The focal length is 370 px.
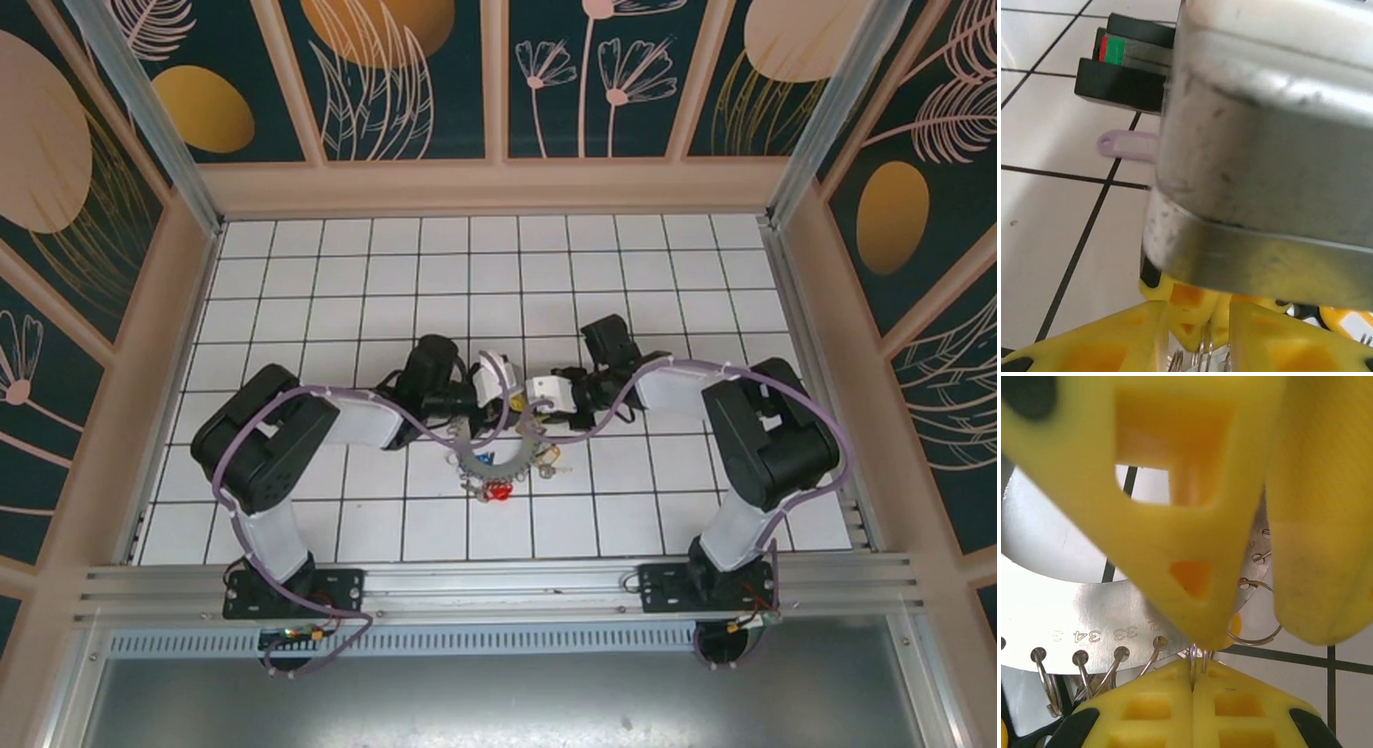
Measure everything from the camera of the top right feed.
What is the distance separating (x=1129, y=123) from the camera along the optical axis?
254mm

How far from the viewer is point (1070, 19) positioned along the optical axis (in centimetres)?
35.5

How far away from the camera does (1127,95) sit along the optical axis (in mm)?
89

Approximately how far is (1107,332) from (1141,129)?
0.187 meters

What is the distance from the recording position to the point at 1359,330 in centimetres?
16.0

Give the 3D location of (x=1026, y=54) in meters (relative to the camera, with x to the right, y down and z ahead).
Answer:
(-0.136, -0.111, 0.314)

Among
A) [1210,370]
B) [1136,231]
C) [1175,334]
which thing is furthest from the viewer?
[1136,231]

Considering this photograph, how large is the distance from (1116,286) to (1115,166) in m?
0.078

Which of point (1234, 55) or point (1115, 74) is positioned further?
point (1115, 74)

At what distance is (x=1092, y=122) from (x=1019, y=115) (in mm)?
55

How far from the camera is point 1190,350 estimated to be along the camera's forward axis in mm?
126

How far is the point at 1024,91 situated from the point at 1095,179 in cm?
11.1

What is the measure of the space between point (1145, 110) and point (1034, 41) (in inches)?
11.34

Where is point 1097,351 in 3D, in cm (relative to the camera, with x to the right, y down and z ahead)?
(-1.8, 3.3, 7.4)

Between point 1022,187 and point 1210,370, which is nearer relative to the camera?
point 1210,370

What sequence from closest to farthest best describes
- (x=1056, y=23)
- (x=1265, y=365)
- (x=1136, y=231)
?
1. (x=1265, y=365)
2. (x=1136, y=231)
3. (x=1056, y=23)

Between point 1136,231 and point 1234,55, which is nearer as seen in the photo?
point 1234,55

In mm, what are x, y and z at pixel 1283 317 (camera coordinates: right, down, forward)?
(21, 29, 81)

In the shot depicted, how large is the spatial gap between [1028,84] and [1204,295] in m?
0.239

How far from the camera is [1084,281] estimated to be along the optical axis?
0.587ft

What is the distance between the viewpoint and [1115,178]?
8.71 inches

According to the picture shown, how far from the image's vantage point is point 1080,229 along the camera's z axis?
0.652ft

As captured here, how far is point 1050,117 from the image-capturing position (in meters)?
0.260
